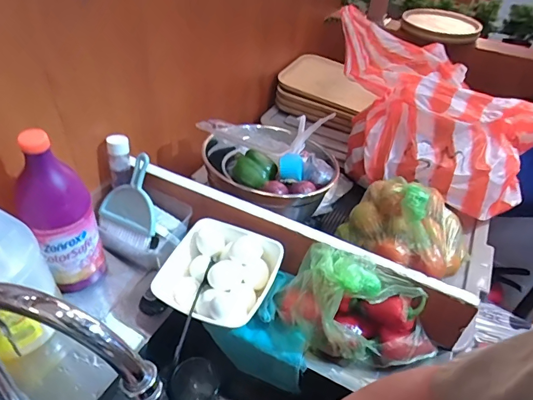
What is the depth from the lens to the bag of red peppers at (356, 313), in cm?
52.5
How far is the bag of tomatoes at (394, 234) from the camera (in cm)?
66.5
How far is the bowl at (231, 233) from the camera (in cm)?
56.2
